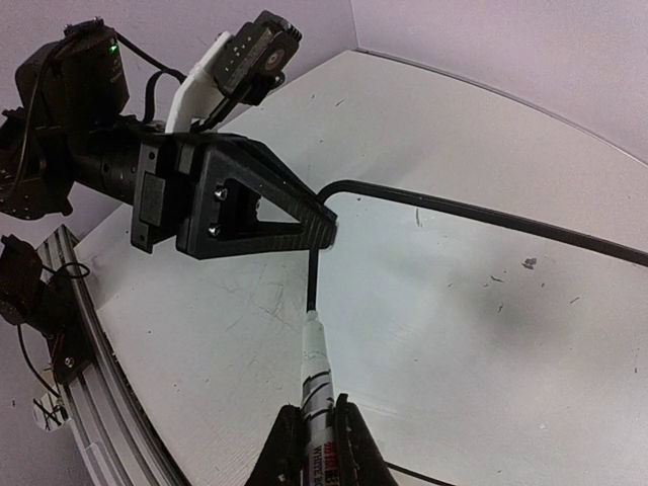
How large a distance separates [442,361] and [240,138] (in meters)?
0.177

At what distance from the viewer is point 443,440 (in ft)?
0.658

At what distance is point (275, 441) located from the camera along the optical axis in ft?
0.236

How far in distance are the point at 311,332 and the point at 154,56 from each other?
1.826 ft

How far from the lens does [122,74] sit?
182 millimetres

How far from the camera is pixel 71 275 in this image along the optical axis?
446 millimetres

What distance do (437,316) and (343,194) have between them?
8.1 centimetres

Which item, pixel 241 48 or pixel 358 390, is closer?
pixel 241 48

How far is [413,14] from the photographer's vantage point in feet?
1.890

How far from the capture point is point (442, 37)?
56.7cm

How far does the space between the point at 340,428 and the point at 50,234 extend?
64.6 cm

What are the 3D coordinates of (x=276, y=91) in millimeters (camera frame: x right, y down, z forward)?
(-81, -309, 660)

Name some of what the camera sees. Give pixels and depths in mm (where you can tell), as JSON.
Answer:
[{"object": "board", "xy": [456, 304]}, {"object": "white marker", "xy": [316, 370], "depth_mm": 104}]

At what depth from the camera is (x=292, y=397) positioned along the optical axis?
1.012 ft

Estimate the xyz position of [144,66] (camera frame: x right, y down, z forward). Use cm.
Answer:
(-28.2, -29.1, 47.2)

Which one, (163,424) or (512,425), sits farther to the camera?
(163,424)

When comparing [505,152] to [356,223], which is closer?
[356,223]

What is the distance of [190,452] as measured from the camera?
0.951 feet
